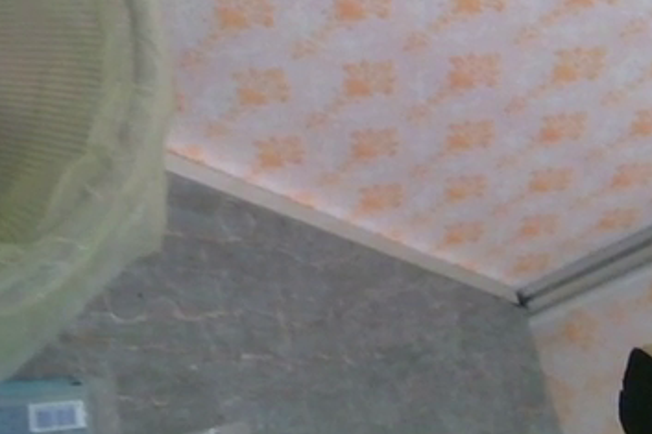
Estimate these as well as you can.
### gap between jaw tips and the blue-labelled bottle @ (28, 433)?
35.4 cm

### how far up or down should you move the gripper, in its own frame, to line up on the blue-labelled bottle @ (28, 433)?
25.2 cm down

